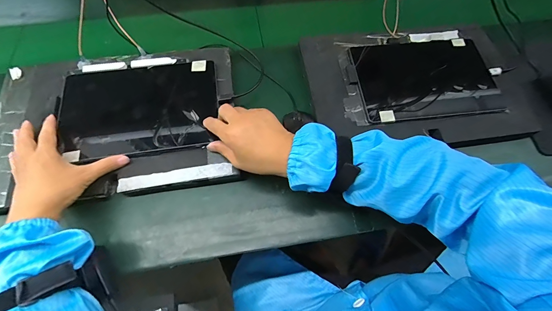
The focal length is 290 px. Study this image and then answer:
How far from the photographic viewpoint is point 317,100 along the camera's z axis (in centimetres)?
50.5

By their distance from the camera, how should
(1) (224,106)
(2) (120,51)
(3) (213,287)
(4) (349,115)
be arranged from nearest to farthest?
(1) (224,106)
(4) (349,115)
(2) (120,51)
(3) (213,287)

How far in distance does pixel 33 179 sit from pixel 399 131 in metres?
0.53

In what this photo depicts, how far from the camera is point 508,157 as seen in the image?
502mm

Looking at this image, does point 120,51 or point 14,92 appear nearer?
point 14,92

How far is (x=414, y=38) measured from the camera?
22.00 inches

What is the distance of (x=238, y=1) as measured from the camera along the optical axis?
865 mm

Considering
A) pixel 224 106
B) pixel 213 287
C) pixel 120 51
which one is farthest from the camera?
pixel 213 287

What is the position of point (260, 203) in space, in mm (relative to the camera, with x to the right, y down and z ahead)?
(-24, 75, 453)

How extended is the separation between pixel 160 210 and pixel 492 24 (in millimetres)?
768

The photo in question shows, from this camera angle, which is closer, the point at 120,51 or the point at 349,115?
the point at 349,115

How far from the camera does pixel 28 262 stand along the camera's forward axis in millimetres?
314

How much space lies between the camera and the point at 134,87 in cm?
48.4

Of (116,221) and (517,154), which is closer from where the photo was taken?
(116,221)

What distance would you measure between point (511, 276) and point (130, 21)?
86.6 cm

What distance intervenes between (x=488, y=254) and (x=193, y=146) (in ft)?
1.32

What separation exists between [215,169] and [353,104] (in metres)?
0.26

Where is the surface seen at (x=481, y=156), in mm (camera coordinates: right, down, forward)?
(378, 1, 517)

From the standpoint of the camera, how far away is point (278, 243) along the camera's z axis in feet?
1.43

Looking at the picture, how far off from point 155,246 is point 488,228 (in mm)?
424

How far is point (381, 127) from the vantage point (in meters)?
0.48

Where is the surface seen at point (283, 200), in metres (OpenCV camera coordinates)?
(0.012, 0.071, 0.463)

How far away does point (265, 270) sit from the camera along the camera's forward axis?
0.60 metres
